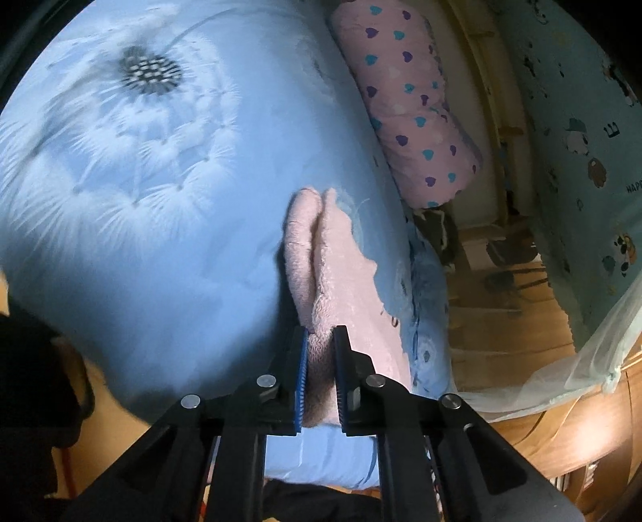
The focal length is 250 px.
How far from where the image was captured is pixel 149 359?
8.4cm

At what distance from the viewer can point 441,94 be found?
2.175 feet

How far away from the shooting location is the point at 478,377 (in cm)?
80.6

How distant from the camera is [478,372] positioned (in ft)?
2.71

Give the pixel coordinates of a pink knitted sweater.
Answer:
(341, 273)

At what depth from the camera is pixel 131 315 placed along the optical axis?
79mm

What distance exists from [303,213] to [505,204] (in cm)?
154.4

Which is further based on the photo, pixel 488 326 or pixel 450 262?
pixel 450 262

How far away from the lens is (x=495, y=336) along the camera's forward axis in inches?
35.59

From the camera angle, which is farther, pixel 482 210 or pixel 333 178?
pixel 482 210

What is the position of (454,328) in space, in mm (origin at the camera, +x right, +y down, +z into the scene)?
(642, 286, 1041)

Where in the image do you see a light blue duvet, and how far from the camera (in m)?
(161, 241), 0.098 m

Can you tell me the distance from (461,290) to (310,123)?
4.113ft

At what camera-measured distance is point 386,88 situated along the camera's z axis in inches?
24.17

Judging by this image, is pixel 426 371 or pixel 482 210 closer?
pixel 426 371

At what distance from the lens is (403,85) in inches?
23.50

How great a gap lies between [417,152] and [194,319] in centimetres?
84.1

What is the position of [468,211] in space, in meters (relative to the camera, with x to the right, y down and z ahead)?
(0.982, -0.384, 1.408)

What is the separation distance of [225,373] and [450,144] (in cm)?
93.9
